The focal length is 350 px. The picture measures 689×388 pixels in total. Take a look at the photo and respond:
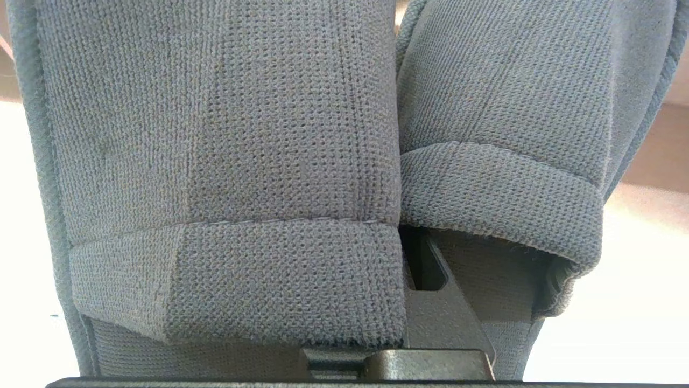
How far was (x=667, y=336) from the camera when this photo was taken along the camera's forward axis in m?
0.79

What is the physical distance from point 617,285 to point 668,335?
139mm

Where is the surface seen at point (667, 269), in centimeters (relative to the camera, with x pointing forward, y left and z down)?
(87.6, -82.8, 19.6)

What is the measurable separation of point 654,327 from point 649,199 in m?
0.38

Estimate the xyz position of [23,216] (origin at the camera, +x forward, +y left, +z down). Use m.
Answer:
(0.756, 0.706, 0.052)

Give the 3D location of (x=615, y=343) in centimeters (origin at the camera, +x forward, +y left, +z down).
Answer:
(76.5, -60.6, 33.6)

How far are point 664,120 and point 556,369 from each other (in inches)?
38.57

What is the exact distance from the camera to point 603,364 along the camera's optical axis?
28.95 inches

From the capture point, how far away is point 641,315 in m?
0.81

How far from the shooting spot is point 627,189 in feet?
3.25

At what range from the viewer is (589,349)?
74.8 cm

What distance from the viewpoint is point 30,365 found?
2.024ft

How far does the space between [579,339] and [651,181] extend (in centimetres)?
59.0

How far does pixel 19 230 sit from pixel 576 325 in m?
1.24

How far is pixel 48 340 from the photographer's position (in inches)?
25.11

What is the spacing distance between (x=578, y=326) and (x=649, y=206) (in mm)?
472

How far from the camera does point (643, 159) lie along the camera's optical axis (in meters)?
1.05

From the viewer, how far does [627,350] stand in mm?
758
